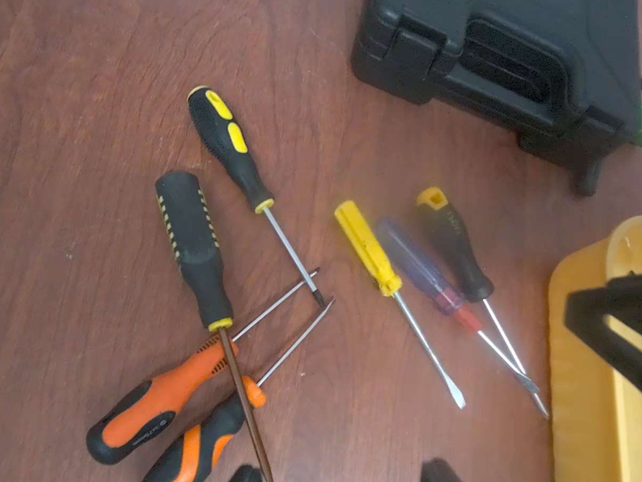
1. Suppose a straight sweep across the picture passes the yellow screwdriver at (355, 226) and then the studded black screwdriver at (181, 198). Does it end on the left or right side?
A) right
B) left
B) left
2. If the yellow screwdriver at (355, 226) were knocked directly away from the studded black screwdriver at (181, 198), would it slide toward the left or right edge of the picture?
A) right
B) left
A) right
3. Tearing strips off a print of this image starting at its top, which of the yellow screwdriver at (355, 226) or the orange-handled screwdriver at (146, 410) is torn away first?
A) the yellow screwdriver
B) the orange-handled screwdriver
A) the yellow screwdriver
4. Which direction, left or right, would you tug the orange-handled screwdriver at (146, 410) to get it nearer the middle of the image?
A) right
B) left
A) right
